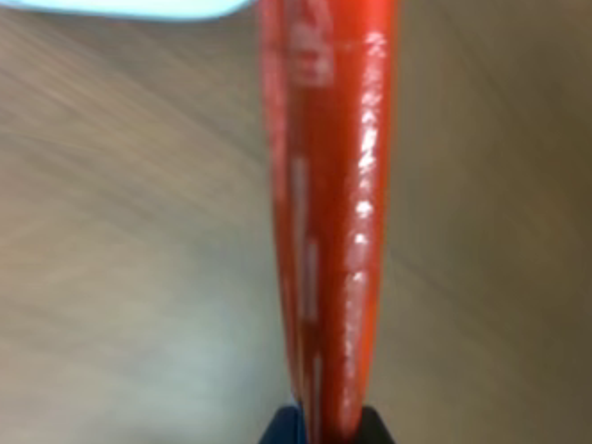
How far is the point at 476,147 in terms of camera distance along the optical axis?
350mm

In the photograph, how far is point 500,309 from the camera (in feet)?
1.28

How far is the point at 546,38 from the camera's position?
0.37 m

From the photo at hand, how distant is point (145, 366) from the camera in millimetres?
256

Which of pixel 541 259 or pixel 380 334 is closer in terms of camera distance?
pixel 380 334

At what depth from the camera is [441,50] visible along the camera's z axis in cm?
32.0

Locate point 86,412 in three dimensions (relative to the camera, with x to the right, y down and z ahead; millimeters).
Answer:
(-87, 79, 245)

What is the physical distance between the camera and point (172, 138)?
0.804 ft

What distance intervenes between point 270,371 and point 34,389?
10.9 cm

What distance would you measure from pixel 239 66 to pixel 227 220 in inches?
2.69

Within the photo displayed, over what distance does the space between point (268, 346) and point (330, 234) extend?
0.23 metres

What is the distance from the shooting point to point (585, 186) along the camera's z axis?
1.389ft

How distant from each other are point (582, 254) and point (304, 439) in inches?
16.52

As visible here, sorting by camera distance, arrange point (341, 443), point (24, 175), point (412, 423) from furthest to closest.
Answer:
point (412, 423) > point (24, 175) > point (341, 443)

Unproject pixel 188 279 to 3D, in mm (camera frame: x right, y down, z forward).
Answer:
(-47, 25, 260)

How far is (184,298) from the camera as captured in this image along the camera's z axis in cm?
26.1

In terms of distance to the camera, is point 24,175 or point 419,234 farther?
point 419,234

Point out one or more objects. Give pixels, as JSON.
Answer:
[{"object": "orange strip", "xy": [330, 170]}]
